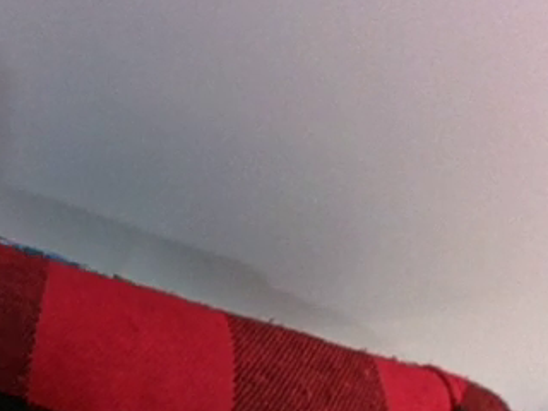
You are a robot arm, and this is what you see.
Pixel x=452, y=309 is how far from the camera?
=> Looks like 0.297 m.
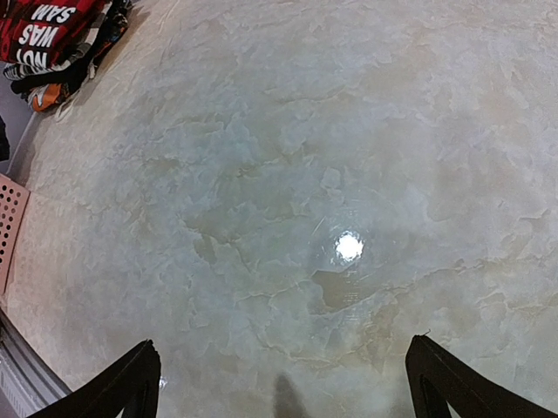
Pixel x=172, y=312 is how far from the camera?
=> Looks like 0.223 m.
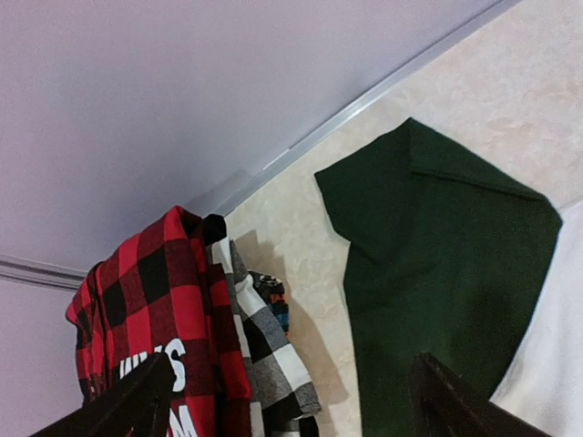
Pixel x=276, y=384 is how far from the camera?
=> Looks like 0.222 m.
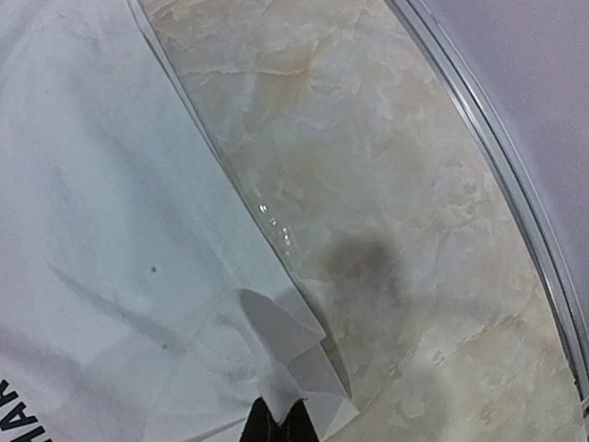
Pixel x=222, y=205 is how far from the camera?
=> Looks like 0.198 m.
